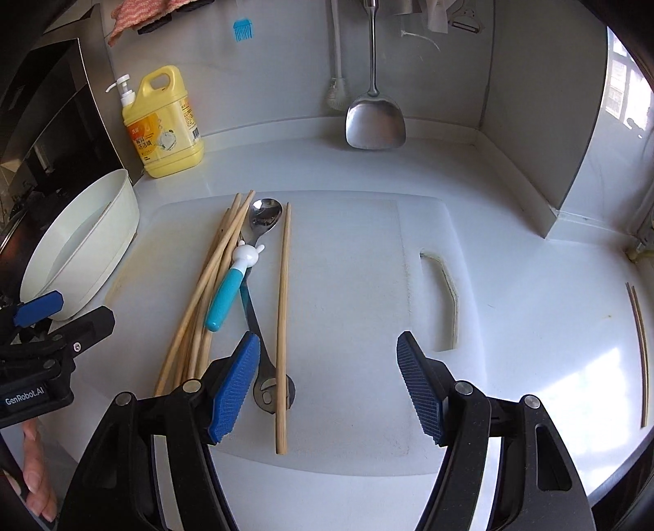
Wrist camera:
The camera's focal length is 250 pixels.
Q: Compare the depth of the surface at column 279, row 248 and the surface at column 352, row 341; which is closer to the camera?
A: the surface at column 352, row 341
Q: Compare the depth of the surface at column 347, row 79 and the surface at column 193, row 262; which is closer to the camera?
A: the surface at column 193, row 262
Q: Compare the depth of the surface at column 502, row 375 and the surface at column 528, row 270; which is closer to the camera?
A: the surface at column 502, row 375
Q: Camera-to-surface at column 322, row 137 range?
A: 0.416 meters
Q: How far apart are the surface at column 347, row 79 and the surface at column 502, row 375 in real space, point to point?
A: 0.466 meters
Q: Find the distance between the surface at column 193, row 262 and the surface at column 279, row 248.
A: 0.094 meters
